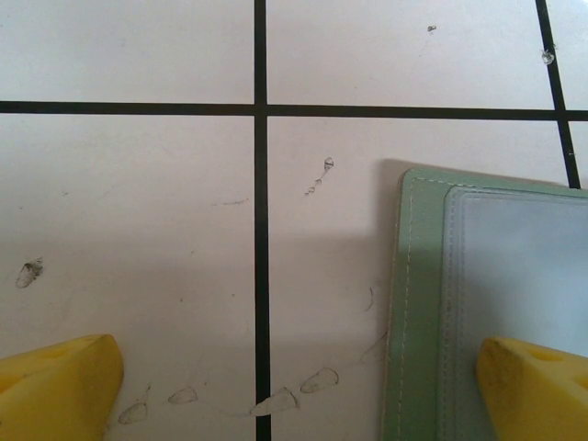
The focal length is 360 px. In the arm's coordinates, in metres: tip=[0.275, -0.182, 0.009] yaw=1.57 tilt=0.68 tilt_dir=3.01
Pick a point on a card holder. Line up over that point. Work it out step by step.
Card holder: at (418, 304)
Where the gripper would land: (295, 352)
Gap right in the image ≈ 0.033 m
Gap up in the image ≈ 0.012 m
Image right, in the arm's axes = (cos(yaw), sin(yaw)) = (cos(1.57), sin(1.57)) = (0.001, 1.000)
Image up, in the arm's axes = (-sin(yaw), cos(yaw)) = (-1.000, 0.001)
Move = gap right × image right + gap up × image up = 0.033 × (0.001, 1.000) + 0.012 × (-1.000, 0.001) = (-0.012, 0.033) m
New position = tip + move = (0.275, -0.182) + (-0.012, 0.033) = (0.263, -0.149) m
Distance to move = √((-0.012)² + 0.033²) = 0.035 m
Lined up already (within 0.02 m)? 0.035 ≥ 0.02, so no
